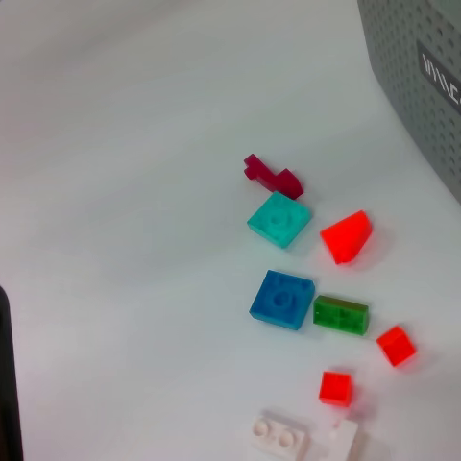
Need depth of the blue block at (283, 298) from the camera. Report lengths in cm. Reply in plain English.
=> 36.0 centimeters from the camera.
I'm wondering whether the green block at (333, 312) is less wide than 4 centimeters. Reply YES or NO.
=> YES.
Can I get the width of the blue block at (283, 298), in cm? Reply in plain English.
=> About 3.4 centimeters across.
